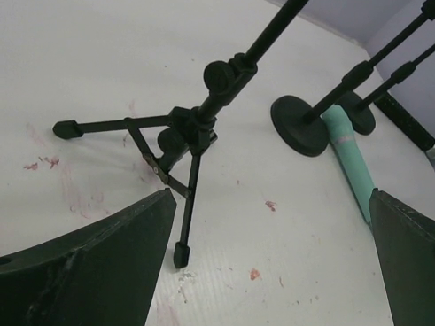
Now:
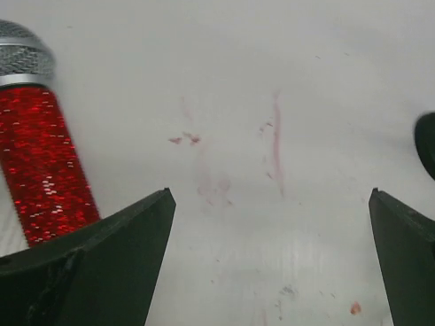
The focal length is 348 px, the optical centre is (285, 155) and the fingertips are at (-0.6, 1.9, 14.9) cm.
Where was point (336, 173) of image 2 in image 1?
[208, 164]
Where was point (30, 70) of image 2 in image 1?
out of view
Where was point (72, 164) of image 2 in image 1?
out of view
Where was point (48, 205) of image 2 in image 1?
out of view
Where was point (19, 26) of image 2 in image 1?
out of view
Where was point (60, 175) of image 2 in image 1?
out of view
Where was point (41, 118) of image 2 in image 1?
out of view
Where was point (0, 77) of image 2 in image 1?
out of view
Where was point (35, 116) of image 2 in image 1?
out of view
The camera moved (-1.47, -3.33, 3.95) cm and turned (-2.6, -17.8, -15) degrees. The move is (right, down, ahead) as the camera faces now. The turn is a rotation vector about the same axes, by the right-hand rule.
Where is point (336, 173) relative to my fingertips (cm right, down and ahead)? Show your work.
Match in image 1: (208, 164)
Lens distortion: small
With the camera's turn undone = (208, 164) rotated by (2.6, 17.8, 15) degrees = (319, 142)
Parallax in y = 142 - 173 = -31 px
Pixels from centre = 142 - 155 = -13 px
Depth = (focal length · move down - pixels from centre · move ahead) / parallax = (348 · (-3.33) - (-13) · 3.95) / (-31) = (-1158.84 - (-51.35)) / (-31) = -1107.49 / (-31) = 35.7 cm
Right of the camera = (x - centre x) · depth / focal length = (336 - 285) · 35.7 / 348 = 5.2 cm
Down from the camera = (y - centre y) · depth / focal length = (173 - 155) · 35.7 / 348 = 1.8 cm
Offset = (right, down, depth) - fingertips = (5.2, 1.8, 35.7) - (-0.6, 1.9, 14.9) = (5.8, -0.1, 20.8) cm
Is that point where the fingertips would close? no
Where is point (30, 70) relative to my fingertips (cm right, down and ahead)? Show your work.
Match in image 1: out of view, so can't triangulate
Depth ≈ 20.1 cm
Right of the camera ≈ -15.0 cm
Down from the camera ≈ -5.0 cm
Offset = (right, down, depth) - fingertips = (-15.0, -5.0, 20.1) - (-0.6, 1.9, 14.9) = (-14.4, -6.9, 5.2) cm
Is that point where the fingertips would close? no
